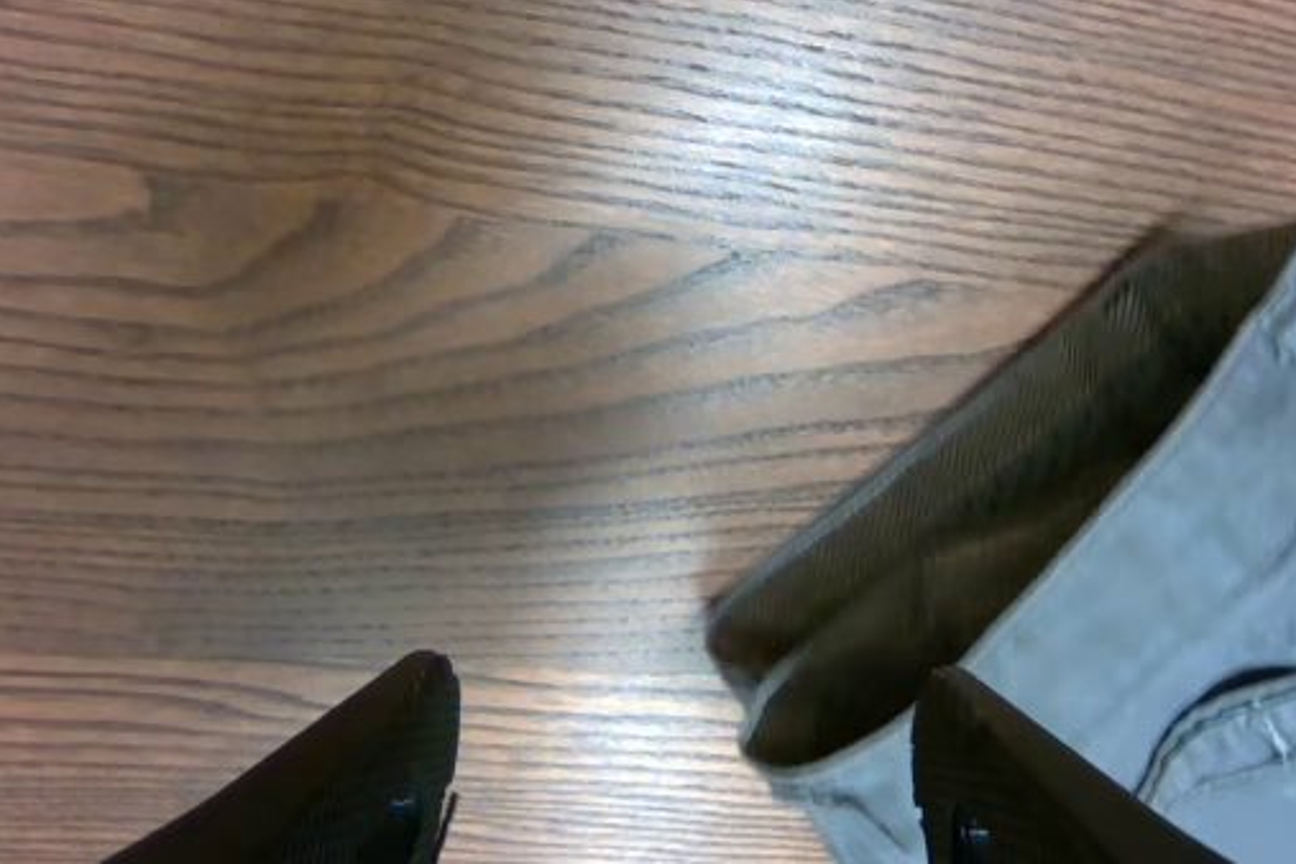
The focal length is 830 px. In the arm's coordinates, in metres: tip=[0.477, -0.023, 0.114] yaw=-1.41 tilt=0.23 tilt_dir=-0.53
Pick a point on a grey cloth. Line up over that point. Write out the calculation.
Grey cloth: pixel (1187, 532)
Where the gripper would land: (618, 409)
Offset right in the picture ≈ 0.152 m
Offset up in the picture ≈ -0.035 m
Picture right, in the arm's axes = (cos(yaw), sin(yaw)) = (cos(-1.41), sin(-1.41)) = (0.160, -0.987)
Picture up, in the arm's axes = (-sin(yaw), cos(yaw)) = (0.987, 0.160)
Move = offset right × picture right + offset up × picture up = 0.152 × (0.160, -0.987) + (-0.035) × (0.987, 0.160) = (-0.010, -0.156) m
New position = tip + move = (0.477, -0.023) + (-0.010, -0.156) = (0.467, -0.179) m
Length of the move = √((-0.010)² + (-0.156)²) = 0.156 m
Lined up before the move (within 0.02 m)? 0.156 ≥ 0.02, so no
